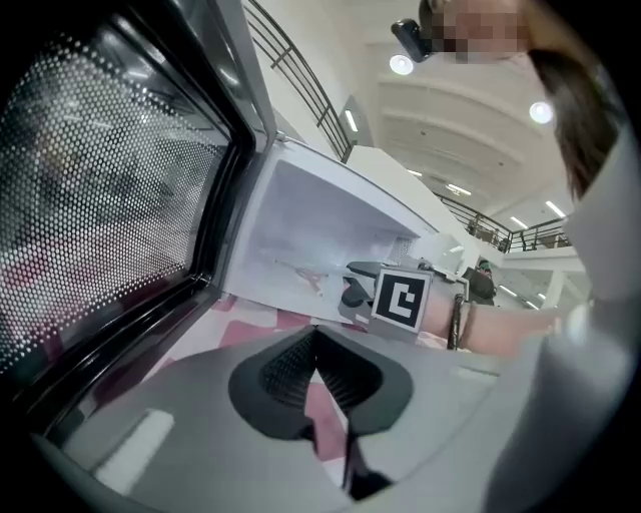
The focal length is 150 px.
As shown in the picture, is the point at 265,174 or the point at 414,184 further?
the point at 414,184

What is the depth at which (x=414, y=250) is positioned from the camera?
0.27 m

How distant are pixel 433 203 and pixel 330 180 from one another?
3.47 metres

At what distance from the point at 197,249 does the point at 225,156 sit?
0.316 ft

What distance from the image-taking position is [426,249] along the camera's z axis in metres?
0.28

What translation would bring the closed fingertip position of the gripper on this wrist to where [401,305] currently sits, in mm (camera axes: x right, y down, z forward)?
(67, -7, 14)

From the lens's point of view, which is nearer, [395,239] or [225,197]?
[225,197]

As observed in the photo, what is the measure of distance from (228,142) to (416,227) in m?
0.31

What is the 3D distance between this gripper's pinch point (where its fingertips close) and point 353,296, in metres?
0.10

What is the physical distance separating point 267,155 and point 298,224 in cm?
30.8

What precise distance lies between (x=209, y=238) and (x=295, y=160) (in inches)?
5.59

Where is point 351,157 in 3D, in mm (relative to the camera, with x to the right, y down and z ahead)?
(705, -2136, 2971)

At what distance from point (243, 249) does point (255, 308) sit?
4.55 inches

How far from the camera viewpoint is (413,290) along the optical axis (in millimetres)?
118

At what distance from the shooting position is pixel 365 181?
206mm

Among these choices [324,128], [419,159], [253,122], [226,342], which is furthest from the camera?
[419,159]

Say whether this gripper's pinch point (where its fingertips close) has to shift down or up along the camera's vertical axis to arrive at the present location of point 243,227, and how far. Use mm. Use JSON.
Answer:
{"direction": "up", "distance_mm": 90}

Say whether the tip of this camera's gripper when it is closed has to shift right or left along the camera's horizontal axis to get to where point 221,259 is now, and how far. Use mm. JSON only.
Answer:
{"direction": "left", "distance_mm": 127}

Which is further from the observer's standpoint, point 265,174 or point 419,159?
point 419,159

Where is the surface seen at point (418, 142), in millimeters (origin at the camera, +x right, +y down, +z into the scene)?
(2803, -3166, 3245)

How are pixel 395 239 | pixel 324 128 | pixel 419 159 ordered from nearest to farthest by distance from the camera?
pixel 395 239 → pixel 324 128 → pixel 419 159

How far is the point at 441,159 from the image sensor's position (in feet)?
10.51

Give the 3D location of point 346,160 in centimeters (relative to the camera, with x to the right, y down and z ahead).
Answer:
(61.1, -212.6, 308.4)

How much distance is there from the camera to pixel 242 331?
0.659ft

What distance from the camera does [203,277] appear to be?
149 mm

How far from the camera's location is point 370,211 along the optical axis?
0.819ft

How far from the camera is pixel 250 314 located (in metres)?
0.24
